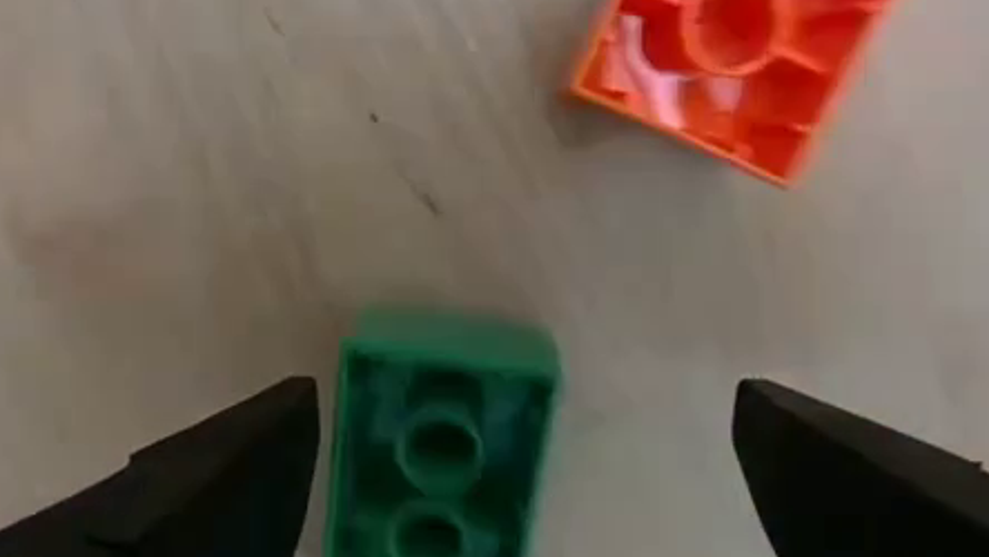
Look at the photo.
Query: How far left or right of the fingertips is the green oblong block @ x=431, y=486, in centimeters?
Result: left: 1.5
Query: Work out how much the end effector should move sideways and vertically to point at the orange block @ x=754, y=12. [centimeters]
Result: right: 2.4 and up: 5.5
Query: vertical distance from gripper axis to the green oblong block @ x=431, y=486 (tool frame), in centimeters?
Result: down: 0.5
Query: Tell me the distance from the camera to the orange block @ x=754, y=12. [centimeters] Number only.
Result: 8.6
